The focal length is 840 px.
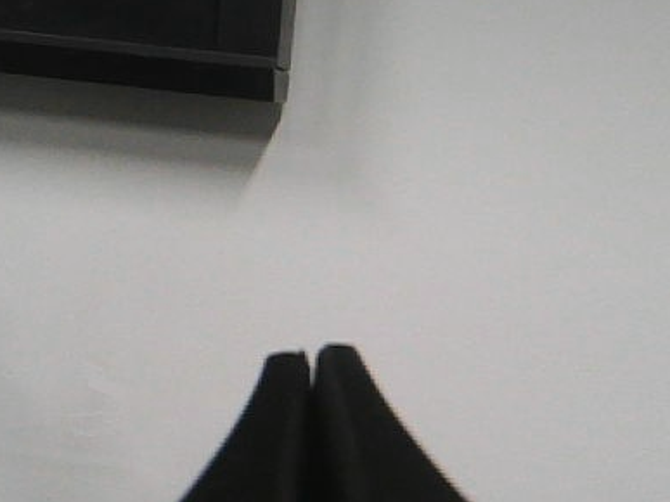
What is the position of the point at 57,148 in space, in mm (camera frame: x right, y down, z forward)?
(-186, -69, 562)

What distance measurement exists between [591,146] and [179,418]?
0.328m

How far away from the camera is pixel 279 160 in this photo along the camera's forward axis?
0.557 metres

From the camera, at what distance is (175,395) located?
586mm

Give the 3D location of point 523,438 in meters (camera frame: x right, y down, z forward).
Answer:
(0.125, 0.124, 0.582)

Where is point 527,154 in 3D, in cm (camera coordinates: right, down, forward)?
(12.4, -6.2, 54.8)

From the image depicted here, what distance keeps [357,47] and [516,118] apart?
0.112 metres

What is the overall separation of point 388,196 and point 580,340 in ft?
0.516

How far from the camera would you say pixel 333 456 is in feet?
0.294

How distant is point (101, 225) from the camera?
569 millimetres

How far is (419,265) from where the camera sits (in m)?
0.566

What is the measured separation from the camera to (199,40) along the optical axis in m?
0.499

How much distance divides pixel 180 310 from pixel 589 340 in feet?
0.891

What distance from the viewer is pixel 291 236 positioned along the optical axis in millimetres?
566

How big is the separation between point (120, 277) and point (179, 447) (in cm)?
12.3

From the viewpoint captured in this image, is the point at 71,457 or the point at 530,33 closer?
the point at 530,33

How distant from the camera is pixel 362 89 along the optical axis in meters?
0.545

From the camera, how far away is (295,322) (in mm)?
576

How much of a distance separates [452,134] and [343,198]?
0.083 meters
